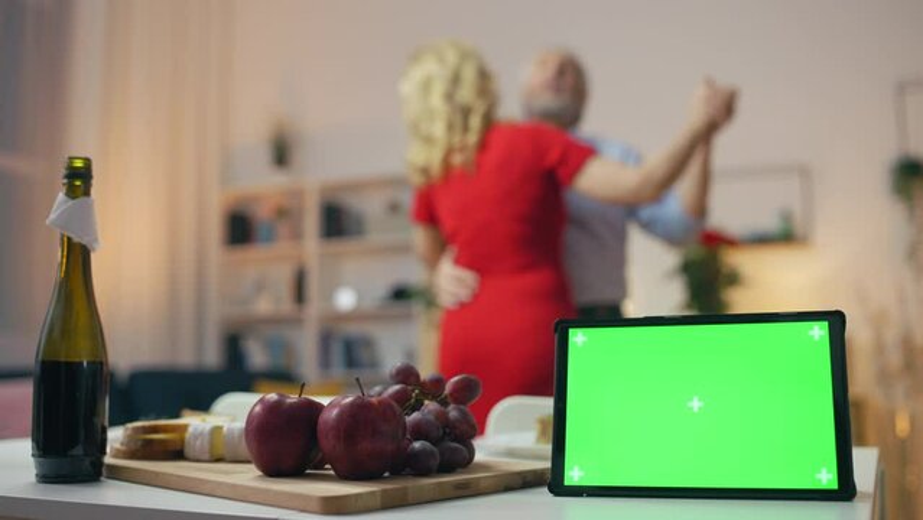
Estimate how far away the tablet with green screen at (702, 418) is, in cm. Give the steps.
Edge pixels: (552, 412), (850, 414)
Real span ≈ 25.6 cm
Span in pixels = √((850 − 552)² + (414 − 412)²) = 298 px
Focal length ≈ 1030 px
Distance from the camera = focal length × real span ÷ span in pixels = 1030 × 25.6 ÷ 298 = 88.5 cm
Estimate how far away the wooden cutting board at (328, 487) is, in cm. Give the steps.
Edge pixels: (107, 476), (547, 479)
Real span ≈ 38.3 cm
Span in pixels = √((547 − 107)² + (479 − 476)²) = 440 px
Distance from the camera = focal length × real span ÷ span in pixels = 1030 × 38.3 ÷ 440 = 89.7 cm
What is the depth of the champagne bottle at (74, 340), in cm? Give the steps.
Edge pixels: (80, 157), (68, 484)
Real span ≈ 32.6 cm
Span in pixels = √((80 − 68)² + (484 − 157)²) = 327 px
Distance from the camera = focal length × real span ÷ span in pixels = 1030 × 32.6 ÷ 327 = 102.7 cm
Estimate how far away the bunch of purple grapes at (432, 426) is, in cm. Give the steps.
Edge pixels: (409, 363), (409, 475)
Real span ≈ 11.2 cm
Span in pixels = 475 − 363 = 112 px
Distance from the camera = focal length × real span ÷ span in pixels = 1030 × 11.2 ÷ 112 = 103.0 cm
